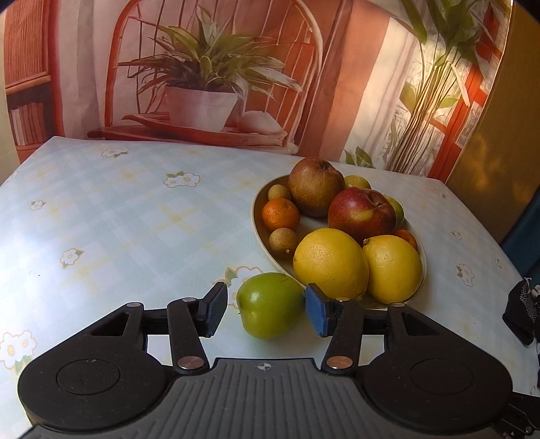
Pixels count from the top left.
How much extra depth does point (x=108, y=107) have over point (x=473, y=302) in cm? 17.2cm
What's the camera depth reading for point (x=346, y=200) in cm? 22.3cm
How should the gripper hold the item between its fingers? Gently, so it doesn't bruise.
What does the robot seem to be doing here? It seems to be picking up or putting down a piece of fruit.
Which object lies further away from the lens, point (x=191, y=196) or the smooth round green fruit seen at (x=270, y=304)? point (x=191, y=196)
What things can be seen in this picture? A black gripper, a green fruit, a bowl of mixed fruit, a table with a flowered cloth, a chair and some potted plants.
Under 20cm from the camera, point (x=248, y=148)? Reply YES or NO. NO
